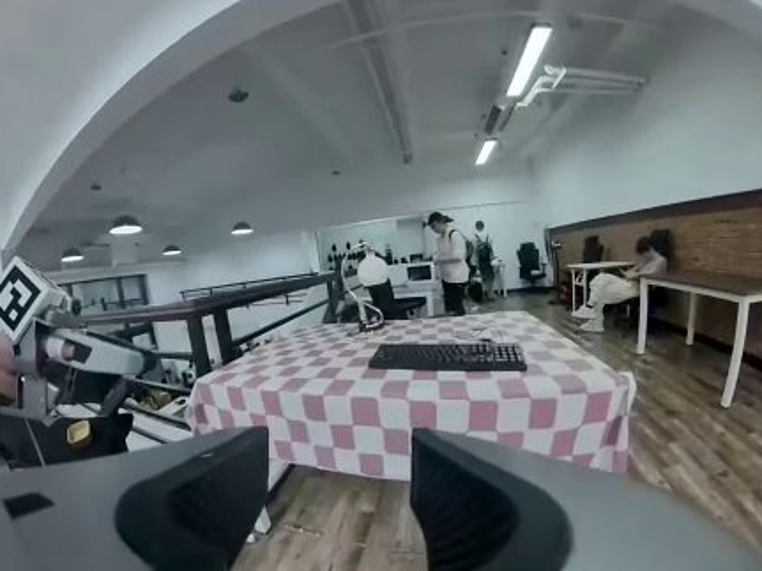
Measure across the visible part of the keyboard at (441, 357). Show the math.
True size ≈ 43.0 cm
Endpoints: (373, 357), (524, 357)
Size in pixels = 524 − 373 = 151 px
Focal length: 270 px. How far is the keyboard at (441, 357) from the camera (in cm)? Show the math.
Distance from the camera = focal length × true size / size in pixels = 270 × 43.0 / 151 = 76.9 cm
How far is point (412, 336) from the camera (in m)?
1.06
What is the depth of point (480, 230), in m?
5.86
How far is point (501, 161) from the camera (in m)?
5.40
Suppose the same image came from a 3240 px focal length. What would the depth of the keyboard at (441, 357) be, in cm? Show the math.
Distance from the camera = focal length × true size / size in pixels = 3240 × 43.0 / 151 = 922.6 cm
